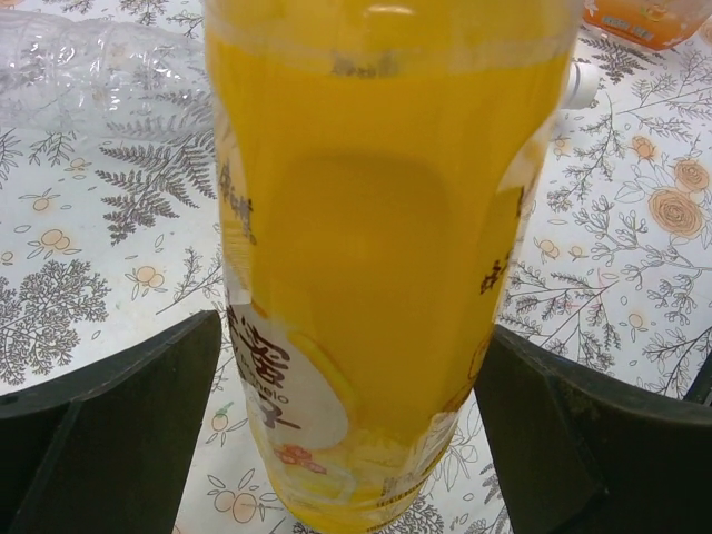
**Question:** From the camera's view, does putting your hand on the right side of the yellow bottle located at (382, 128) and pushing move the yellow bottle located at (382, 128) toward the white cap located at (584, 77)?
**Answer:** no

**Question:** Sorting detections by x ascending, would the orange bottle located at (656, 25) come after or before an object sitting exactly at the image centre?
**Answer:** after

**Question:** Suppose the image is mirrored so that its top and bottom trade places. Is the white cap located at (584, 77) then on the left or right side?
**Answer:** right

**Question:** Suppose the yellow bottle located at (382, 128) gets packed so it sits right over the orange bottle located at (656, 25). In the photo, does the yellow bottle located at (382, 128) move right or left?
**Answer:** right

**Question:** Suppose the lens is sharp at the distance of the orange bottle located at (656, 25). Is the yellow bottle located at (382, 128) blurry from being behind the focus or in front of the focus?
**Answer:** in front of the focus

